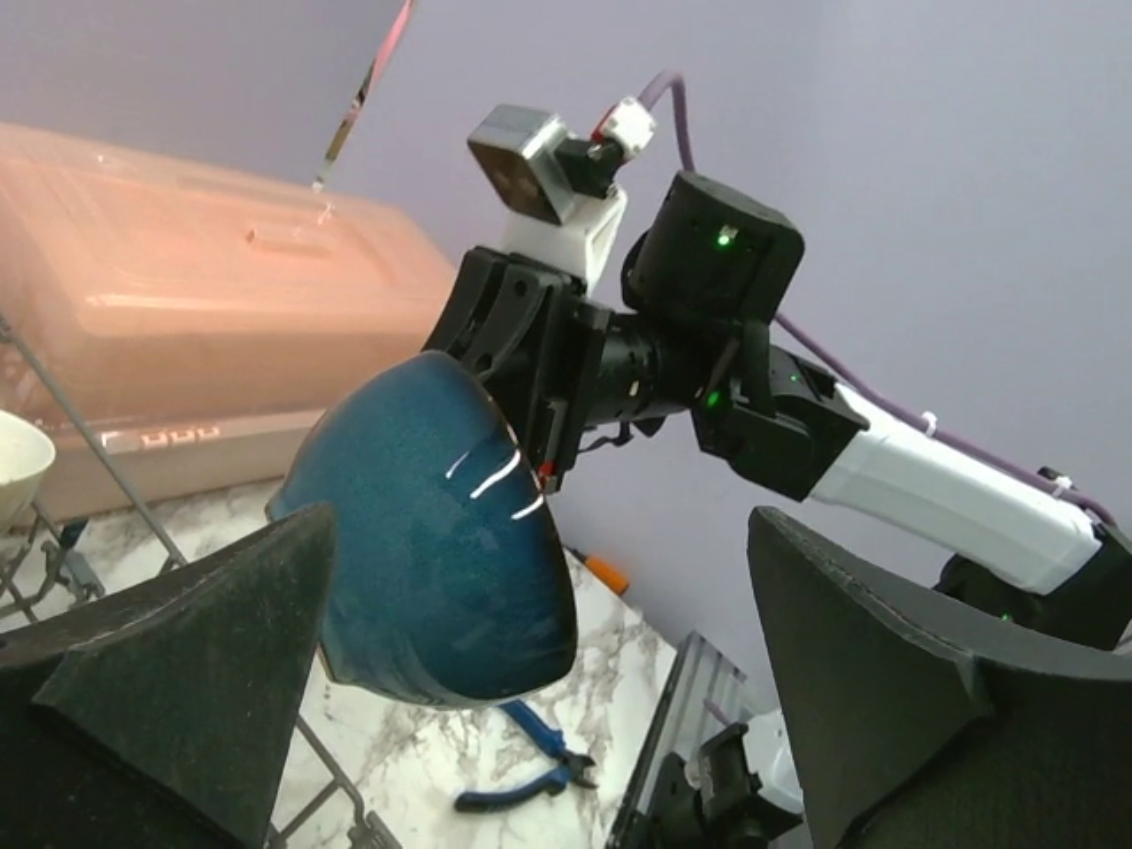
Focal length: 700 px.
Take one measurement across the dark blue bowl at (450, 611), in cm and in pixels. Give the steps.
Actual size ≈ 10.2 cm
Opposite edges: (361, 388), (482, 705)
Size in pixels = √((482 − 361)² + (705 − 388)²) = 339 px
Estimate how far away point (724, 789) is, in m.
0.56
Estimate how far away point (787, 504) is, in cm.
80.3
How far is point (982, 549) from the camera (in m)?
0.41
